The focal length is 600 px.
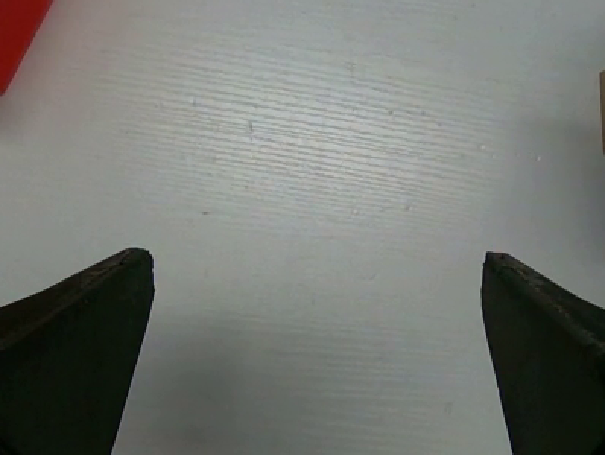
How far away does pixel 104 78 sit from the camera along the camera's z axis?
1.049 ft

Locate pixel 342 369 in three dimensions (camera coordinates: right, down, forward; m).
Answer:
(0.022, 0.077, 0.329)

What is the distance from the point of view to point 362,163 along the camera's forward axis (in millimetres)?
331

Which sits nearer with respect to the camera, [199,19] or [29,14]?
[29,14]

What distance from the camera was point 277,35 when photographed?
328 mm

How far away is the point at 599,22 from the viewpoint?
1.131 ft

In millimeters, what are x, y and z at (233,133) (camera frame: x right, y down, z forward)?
(-37, -51, 325)

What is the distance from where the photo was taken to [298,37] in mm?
329

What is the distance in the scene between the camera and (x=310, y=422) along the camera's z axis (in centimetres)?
32.8

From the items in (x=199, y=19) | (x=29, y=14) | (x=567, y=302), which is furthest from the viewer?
(x=199, y=19)

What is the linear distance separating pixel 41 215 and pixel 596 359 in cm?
29.5

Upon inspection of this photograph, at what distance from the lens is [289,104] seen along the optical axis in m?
0.328

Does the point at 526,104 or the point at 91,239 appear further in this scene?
the point at 526,104

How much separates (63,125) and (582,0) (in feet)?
1.010

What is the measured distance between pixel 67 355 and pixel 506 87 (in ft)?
0.984

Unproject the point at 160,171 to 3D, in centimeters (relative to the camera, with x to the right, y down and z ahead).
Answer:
(-7.5, -3.0, 32.2)

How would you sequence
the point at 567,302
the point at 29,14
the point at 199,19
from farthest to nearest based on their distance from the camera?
1. the point at 199,19
2. the point at 29,14
3. the point at 567,302

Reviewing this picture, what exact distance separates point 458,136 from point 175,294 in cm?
18.0

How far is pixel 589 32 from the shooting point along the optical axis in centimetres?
34.4

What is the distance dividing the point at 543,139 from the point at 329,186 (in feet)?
0.428

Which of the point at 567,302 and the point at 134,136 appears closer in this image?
the point at 567,302

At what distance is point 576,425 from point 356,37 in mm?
279

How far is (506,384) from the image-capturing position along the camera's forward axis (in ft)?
0.410
